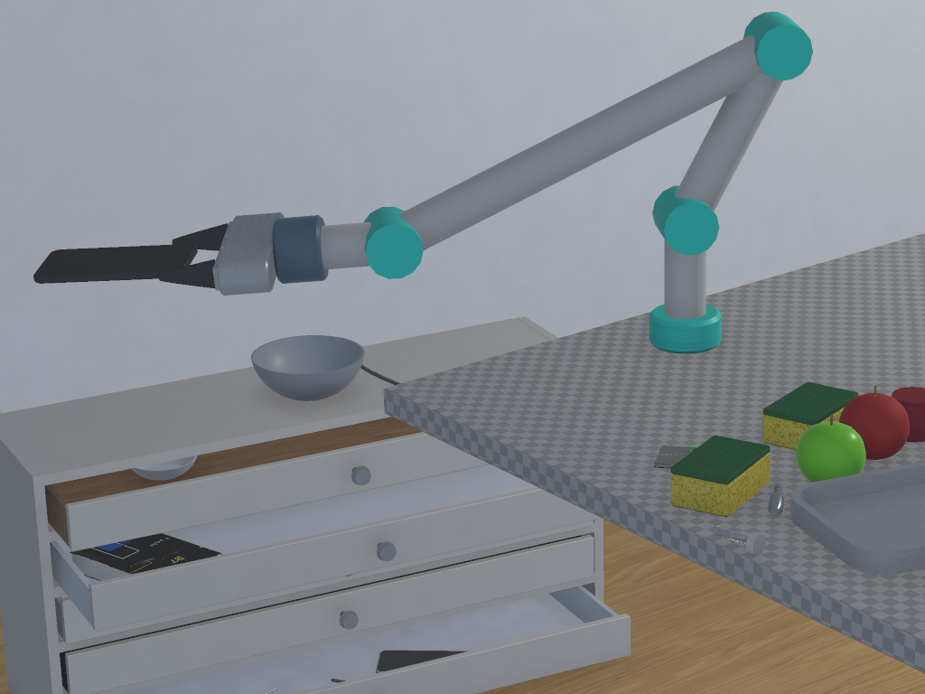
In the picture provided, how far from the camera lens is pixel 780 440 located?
2473 mm

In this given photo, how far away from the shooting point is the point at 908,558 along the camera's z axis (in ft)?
7.221

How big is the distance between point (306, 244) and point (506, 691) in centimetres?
131.7

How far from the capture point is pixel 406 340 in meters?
3.921

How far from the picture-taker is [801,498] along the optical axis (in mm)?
2324

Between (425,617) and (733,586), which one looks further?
(733,586)

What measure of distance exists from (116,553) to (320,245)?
105.1cm

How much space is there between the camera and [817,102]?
4.907m

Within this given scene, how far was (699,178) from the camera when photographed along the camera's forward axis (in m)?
2.681

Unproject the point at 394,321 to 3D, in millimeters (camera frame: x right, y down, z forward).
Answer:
(-123, -47, 4646)

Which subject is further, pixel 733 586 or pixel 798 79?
pixel 798 79

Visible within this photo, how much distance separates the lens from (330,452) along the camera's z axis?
11.647 feet

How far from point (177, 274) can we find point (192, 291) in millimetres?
1854

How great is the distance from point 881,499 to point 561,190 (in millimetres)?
2417

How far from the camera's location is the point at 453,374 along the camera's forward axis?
2688 millimetres

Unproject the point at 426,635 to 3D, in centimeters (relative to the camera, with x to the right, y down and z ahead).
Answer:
(-5.4, 43.8, 389.8)

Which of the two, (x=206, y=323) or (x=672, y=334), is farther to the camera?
(x=206, y=323)

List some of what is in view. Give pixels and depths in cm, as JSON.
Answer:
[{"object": "plug", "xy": [776, 501], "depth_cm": 232.1}, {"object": "sponge", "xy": [720, 475], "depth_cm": 231.7}]
